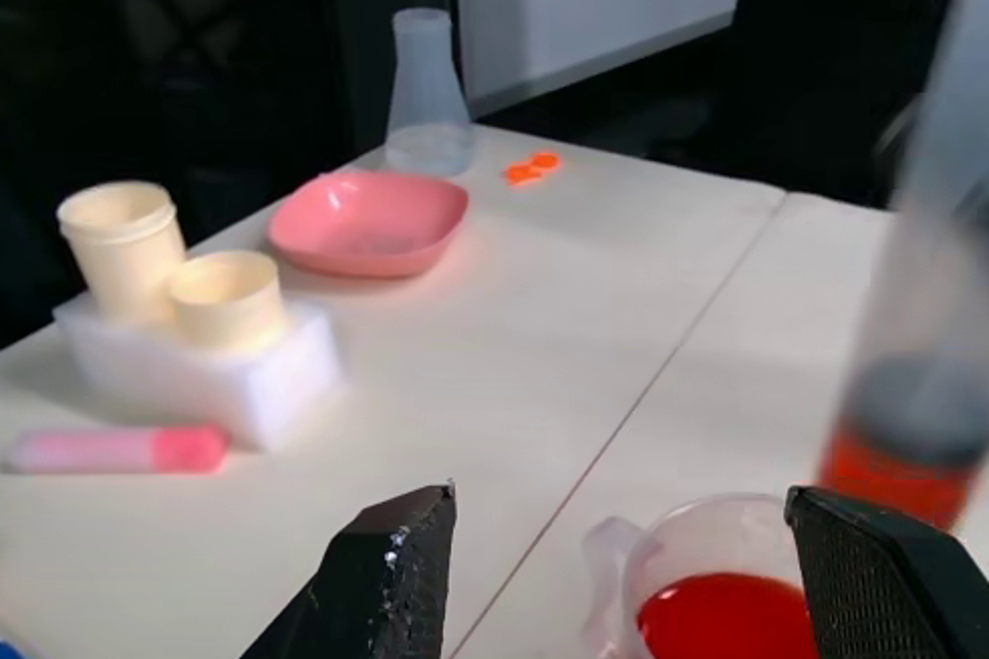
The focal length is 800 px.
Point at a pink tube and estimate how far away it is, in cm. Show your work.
Position in the image: (115, 450)
Endpoints: (11, 449), (226, 449)
Apparent size = 226 - 11 = 215 px
Real size ≈ 13.2 cm
Distance = focal length · real size / apparent size = 800 · 13.2 / 215 = 49.1 cm
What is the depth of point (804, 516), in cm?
10.2
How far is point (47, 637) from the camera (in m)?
0.379
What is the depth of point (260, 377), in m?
0.450
